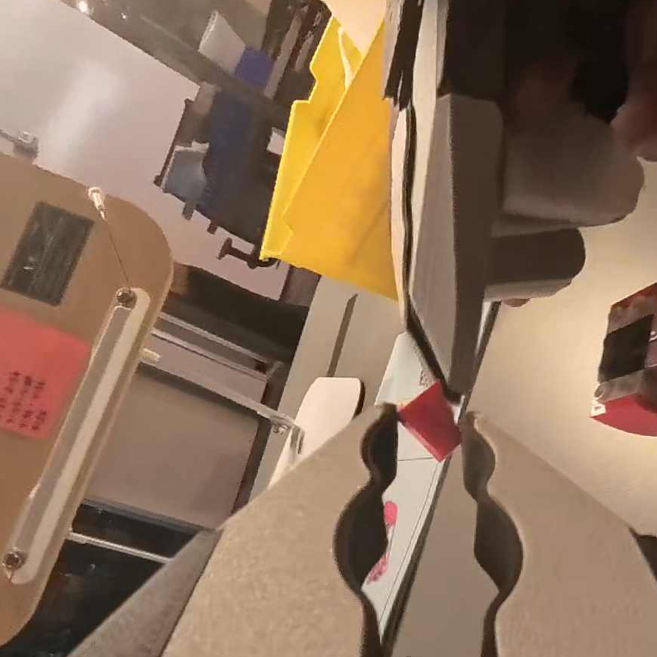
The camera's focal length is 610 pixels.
In camera coordinates, point [428, 620] has a depth of 23.7 centimeters.
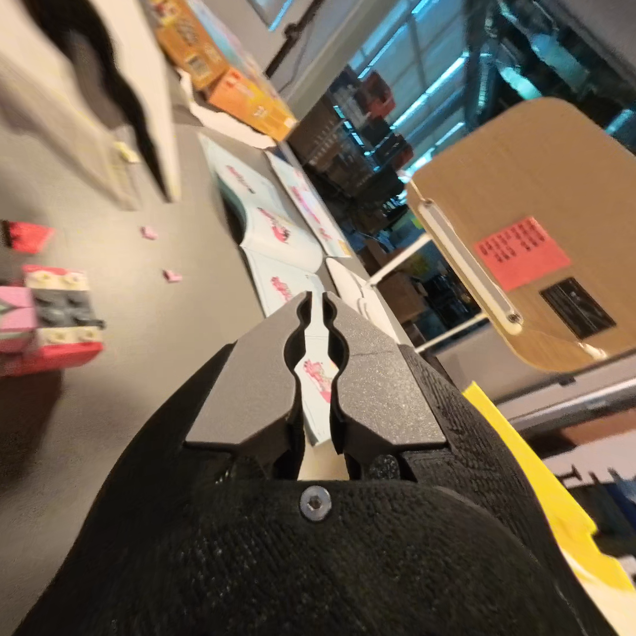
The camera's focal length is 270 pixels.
In camera coordinates, the open booklet at [275, 240] has a depth of 29.5 centimeters.
